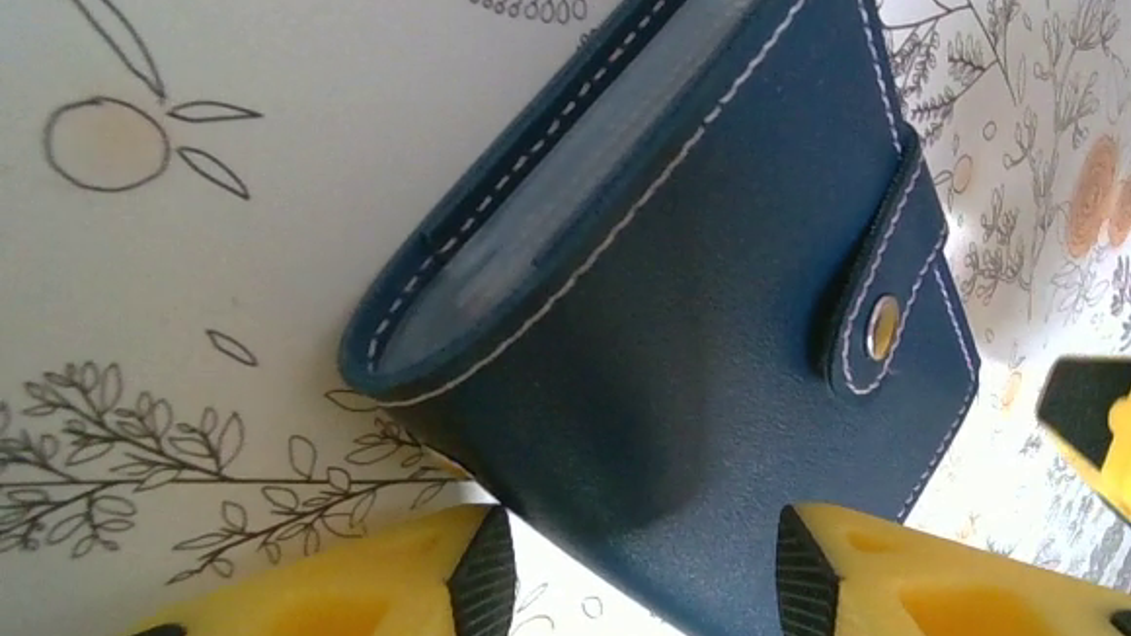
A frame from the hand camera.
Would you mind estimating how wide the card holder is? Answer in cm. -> 7.3
